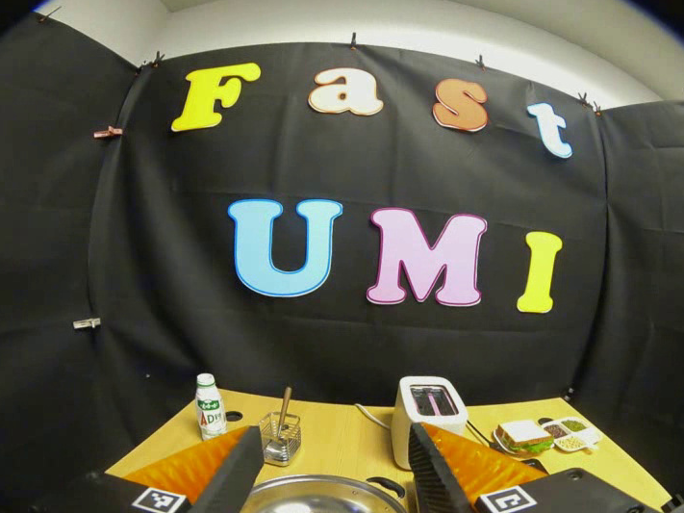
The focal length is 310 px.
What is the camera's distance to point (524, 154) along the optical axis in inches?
35.94

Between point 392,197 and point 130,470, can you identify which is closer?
point 130,470

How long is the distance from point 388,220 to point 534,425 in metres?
0.757

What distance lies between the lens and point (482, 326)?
2.945ft

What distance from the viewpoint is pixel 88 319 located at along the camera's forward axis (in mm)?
737

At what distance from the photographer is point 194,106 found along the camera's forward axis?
0.853m

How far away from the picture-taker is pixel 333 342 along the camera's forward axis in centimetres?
87.6

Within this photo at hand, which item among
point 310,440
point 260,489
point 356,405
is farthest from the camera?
point 356,405

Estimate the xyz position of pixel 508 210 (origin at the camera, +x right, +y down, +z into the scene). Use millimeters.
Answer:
(551, -187, 911)

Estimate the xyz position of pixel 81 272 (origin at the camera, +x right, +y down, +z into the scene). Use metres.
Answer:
(-0.838, 0.031, 0.729)

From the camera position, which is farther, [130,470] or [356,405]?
[356,405]

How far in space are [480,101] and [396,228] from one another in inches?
25.81

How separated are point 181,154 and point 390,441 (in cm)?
110.9

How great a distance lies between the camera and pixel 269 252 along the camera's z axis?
860mm

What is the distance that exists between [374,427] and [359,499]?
33.5cm

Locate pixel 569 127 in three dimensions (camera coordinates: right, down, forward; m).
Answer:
(0.942, -0.647, 0.917)

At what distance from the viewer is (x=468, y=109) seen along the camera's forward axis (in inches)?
35.84

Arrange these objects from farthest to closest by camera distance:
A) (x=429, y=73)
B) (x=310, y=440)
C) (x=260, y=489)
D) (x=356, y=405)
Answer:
(x=429, y=73)
(x=356, y=405)
(x=310, y=440)
(x=260, y=489)

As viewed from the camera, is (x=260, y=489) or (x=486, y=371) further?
(x=486, y=371)

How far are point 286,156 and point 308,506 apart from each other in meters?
0.970

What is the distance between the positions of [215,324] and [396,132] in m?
0.870

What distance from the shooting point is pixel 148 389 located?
30.68 inches

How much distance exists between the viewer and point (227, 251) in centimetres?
85.0
